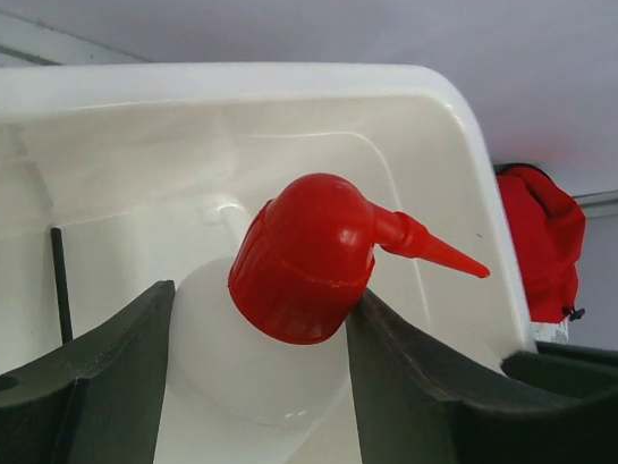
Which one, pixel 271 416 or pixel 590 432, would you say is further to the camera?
pixel 271 416

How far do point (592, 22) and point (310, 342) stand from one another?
0.279 m

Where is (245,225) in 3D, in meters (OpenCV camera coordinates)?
(-0.048, -0.005, 0.361)

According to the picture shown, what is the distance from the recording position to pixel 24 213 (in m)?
0.229

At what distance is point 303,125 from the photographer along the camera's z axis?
22.6 centimetres

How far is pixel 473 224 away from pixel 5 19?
0.291 meters

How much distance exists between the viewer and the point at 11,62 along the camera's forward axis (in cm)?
26.8

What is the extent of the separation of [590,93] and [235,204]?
0.908 feet

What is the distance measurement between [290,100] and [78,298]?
0.599ft

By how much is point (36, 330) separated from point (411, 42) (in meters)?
0.281

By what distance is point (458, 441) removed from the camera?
63mm

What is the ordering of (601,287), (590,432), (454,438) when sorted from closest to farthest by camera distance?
1. (590,432)
2. (454,438)
3. (601,287)

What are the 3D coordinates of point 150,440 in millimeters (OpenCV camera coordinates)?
(-37, 49, 111)

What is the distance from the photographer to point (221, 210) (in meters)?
0.348

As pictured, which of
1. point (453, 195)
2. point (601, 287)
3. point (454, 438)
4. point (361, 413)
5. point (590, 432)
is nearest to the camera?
point (590, 432)

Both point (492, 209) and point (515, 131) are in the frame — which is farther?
point (515, 131)

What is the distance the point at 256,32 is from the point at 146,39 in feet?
0.236

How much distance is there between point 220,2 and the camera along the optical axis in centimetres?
26.9

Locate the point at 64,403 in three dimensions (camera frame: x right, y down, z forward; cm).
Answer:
(-3.3, 2.3, 6.3)

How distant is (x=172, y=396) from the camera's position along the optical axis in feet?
0.459

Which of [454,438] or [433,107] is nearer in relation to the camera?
[454,438]

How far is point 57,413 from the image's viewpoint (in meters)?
0.061

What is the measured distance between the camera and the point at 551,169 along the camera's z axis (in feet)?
1.852
